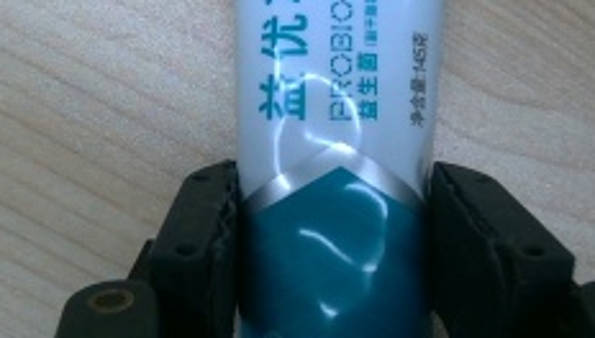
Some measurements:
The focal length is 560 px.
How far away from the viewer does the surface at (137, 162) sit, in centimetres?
Approximately 11.2 cm.

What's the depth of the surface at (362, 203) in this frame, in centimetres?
The surface at (362, 203) sits about 8.1 cm away.

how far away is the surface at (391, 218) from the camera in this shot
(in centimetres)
Its depth is about 8.1 cm.

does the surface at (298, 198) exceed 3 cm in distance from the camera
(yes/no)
Yes.

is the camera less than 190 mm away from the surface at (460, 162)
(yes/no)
Yes.

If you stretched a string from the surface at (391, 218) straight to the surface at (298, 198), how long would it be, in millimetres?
approx 14 mm

